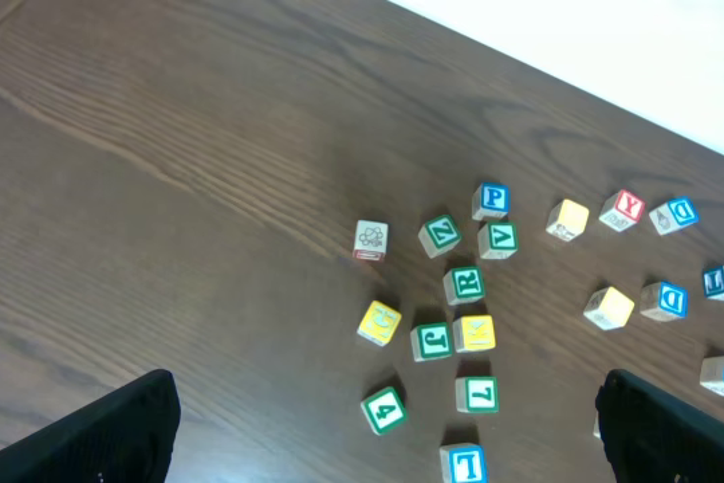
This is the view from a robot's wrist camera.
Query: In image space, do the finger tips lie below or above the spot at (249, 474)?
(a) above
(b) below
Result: a
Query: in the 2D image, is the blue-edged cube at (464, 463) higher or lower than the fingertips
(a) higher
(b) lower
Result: b
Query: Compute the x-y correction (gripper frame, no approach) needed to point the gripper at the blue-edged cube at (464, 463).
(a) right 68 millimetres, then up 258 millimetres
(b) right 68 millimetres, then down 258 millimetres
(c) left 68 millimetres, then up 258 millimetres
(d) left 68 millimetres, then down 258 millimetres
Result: b
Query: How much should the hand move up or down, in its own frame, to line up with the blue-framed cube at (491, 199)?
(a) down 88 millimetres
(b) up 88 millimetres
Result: a
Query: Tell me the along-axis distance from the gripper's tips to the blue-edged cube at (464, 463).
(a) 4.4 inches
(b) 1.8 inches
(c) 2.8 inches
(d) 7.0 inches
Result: d
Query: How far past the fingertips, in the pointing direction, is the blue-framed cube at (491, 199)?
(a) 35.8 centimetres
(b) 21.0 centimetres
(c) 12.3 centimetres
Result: a
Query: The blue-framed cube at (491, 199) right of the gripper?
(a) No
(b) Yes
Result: b
